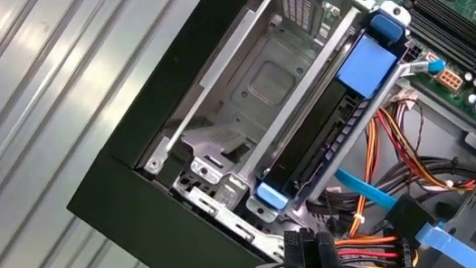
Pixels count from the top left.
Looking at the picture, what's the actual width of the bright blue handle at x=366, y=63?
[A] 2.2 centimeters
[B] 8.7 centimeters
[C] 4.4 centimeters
[A] 2.2 centimeters
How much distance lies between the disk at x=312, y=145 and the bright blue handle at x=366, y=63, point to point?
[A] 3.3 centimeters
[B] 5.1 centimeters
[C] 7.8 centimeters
[B] 5.1 centimeters
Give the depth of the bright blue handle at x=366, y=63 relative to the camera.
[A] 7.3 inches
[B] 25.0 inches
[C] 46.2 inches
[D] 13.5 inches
[A] 7.3 inches
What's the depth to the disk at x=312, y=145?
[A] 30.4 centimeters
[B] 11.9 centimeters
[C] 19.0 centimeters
[C] 19.0 centimeters
